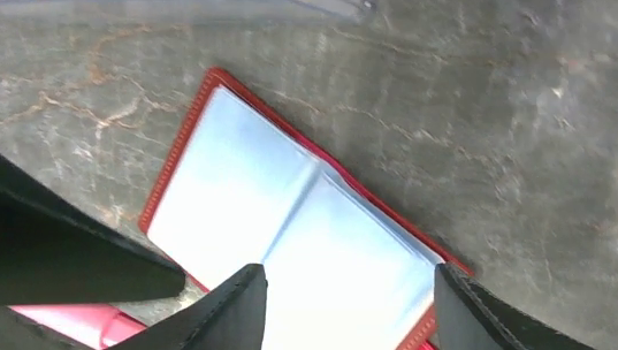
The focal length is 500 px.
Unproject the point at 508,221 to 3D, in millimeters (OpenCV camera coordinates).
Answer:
(81, 19, 194)

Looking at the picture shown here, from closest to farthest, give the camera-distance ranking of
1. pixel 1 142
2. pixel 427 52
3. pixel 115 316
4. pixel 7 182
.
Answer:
pixel 7 182 < pixel 427 52 < pixel 115 316 < pixel 1 142

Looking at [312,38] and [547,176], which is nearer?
[547,176]

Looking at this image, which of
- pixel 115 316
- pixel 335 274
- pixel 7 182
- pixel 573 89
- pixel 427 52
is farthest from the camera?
pixel 115 316

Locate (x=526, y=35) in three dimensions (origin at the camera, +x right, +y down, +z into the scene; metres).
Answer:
(0.081, -0.052, 0.182)

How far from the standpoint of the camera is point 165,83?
26.7 centimetres

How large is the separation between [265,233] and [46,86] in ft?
0.56

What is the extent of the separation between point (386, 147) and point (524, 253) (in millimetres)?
72

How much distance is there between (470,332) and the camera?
10.3 centimetres

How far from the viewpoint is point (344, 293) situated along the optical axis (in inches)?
8.78

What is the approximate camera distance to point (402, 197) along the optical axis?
0.702 ft

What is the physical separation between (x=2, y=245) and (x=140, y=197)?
5.88 inches

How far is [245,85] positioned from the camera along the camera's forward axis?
0.24 metres

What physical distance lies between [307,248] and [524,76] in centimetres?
11.7

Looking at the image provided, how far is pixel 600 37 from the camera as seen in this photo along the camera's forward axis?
170 millimetres

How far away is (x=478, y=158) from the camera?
0.20 m

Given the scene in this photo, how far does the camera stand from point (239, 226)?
24.7 cm

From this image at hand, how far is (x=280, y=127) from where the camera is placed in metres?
0.23

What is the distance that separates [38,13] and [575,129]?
0.952 ft

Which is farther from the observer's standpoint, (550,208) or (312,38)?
(312,38)

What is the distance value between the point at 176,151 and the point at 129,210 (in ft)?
0.19

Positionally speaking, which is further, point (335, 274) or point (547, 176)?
point (335, 274)

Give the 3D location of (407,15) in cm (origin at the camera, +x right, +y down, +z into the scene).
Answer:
(4.0, -6.4, 20.2)
